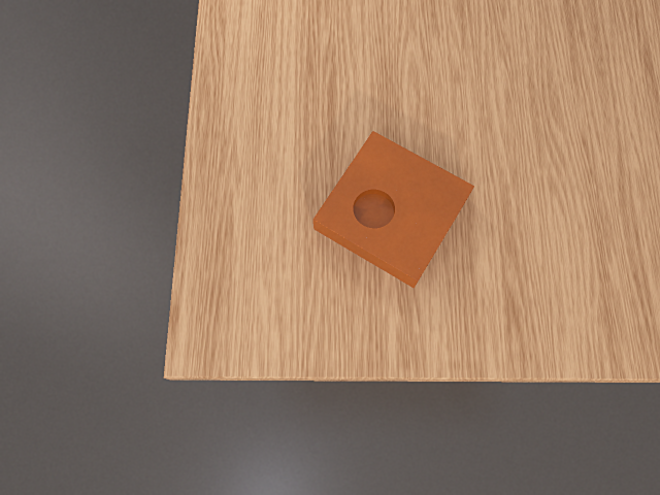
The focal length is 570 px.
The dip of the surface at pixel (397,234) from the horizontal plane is 0 degrees.
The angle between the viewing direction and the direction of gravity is 18 degrees.
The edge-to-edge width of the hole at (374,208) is 4.7 centimetres.
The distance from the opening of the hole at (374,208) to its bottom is 1.3 centimetres.
